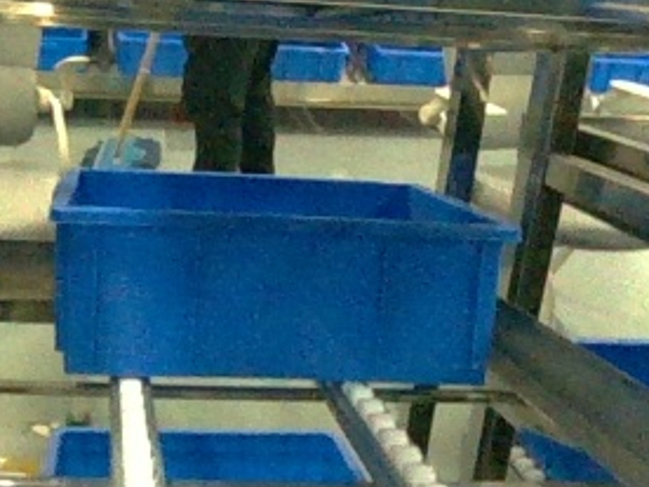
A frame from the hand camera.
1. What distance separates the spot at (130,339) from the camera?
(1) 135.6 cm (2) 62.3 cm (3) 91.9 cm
(3)
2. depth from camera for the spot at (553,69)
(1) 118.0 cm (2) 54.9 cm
(1)
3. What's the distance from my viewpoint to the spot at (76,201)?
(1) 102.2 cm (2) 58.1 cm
(1)
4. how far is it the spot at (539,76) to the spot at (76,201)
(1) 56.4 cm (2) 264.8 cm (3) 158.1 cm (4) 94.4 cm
(1)
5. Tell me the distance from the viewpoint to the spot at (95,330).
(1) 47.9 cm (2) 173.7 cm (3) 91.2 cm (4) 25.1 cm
(3)
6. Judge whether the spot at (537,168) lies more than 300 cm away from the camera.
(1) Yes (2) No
(2)
